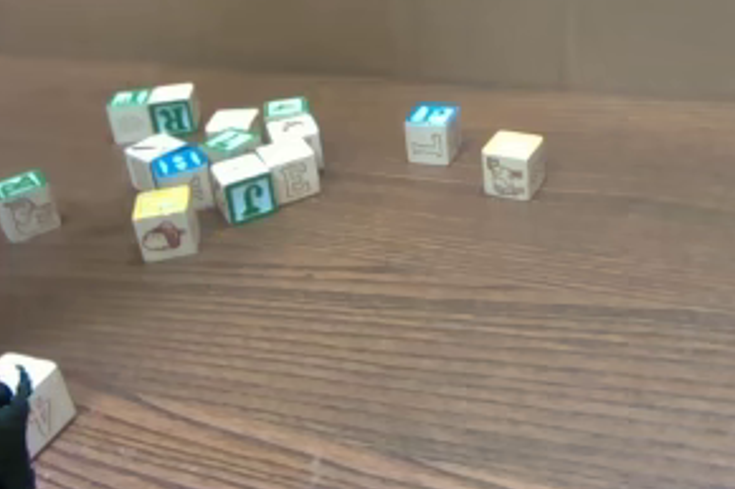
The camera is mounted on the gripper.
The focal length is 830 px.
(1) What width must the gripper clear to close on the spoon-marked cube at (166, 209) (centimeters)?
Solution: 3.5
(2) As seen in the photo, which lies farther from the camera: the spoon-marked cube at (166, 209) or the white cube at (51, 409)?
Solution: spoon-marked cube
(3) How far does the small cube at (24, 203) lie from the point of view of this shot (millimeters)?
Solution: 494
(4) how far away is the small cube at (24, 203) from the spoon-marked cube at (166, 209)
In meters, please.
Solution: 0.102
